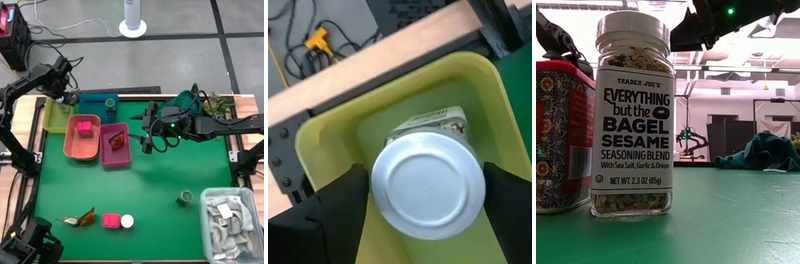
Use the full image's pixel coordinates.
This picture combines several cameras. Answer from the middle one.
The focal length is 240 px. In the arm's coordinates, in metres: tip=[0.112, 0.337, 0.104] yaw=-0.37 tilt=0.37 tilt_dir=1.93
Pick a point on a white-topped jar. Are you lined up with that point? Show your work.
White-topped jar: pixel (429, 185)
Where the gripper would land: (422, 176)
Error right in the picture ~ 0.007 m
Error up in the picture ~ 0.003 m
Picture right, in the arm's axes = (cos(yaw), sin(yaw)) = (cos(-0.37), sin(-0.37)) = (0.932, -0.362)
Picture up, in the arm's axes = (-sin(yaw), cos(yaw)) = (0.362, 0.932)
Move = error right * picture right + error up * picture up = 0.007 * (0.932, -0.362) + 0.003 * (0.362, 0.932) = (0.008, 0.000) m
Goal = tip + move = (0.112, 0.337) + (0.008, 0.000) = (0.120, 0.337) m
Distance to move = sqrt(0.008**2 + 0.000**2) = 0.008 m
Lined up (within 0.02 m)? 0.008 < 0.02, so yes
